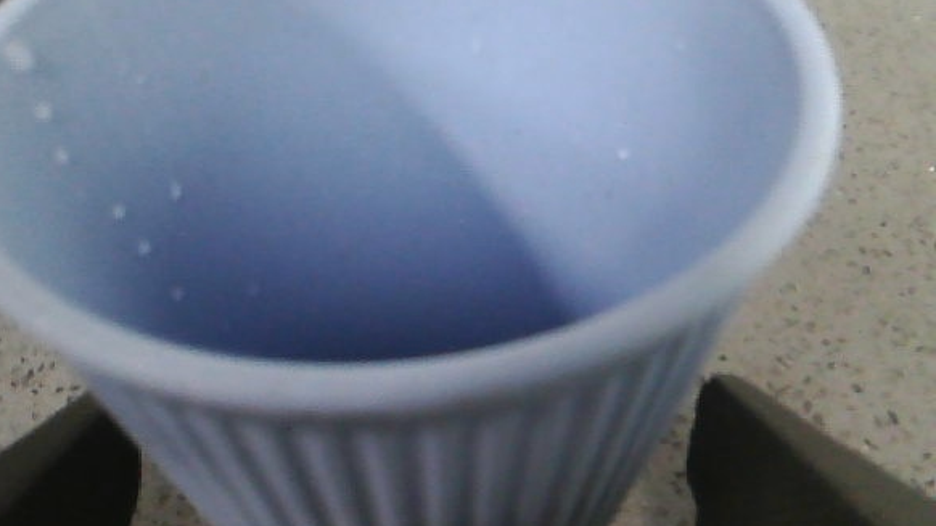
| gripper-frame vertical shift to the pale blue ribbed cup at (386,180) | up: 3.4 centimetres |
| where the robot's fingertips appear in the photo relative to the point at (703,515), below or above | above |
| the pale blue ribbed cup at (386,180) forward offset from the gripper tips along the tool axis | 1.9 centimetres |
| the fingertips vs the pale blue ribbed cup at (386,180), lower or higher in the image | lower |
